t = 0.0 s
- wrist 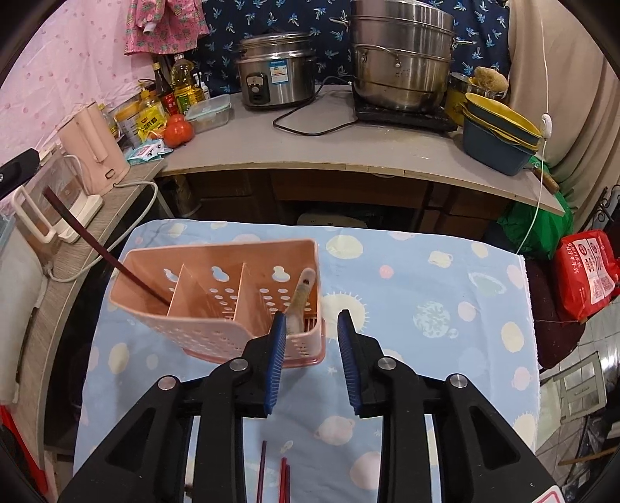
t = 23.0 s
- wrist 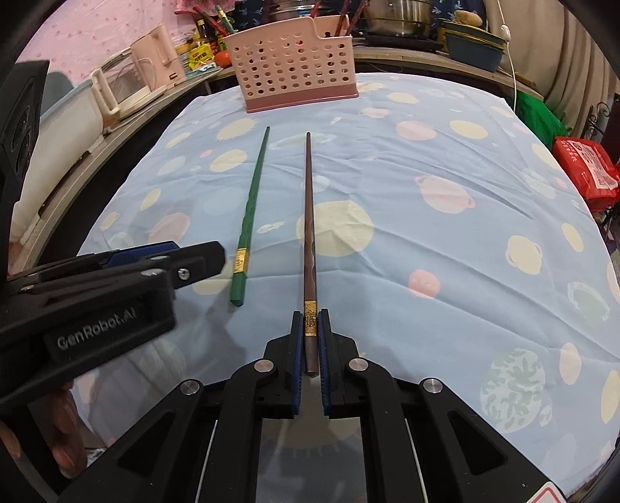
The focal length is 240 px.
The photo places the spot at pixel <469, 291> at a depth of 12.1 cm.
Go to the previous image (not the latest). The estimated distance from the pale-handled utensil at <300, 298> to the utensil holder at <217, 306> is 11.3 cm.
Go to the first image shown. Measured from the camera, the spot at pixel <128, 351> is 26.9 cm away.
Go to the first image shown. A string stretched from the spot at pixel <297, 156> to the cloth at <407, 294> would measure 34.1 cm.
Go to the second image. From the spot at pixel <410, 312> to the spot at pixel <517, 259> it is 9.5 cm.
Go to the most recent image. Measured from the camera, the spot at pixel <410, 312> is 12.2 cm away.
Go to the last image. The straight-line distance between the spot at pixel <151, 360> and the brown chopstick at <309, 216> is 15.3 cm.
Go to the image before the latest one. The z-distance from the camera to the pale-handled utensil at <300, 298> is 20.4 cm.
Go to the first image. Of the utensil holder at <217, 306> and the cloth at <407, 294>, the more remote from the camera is the cloth.
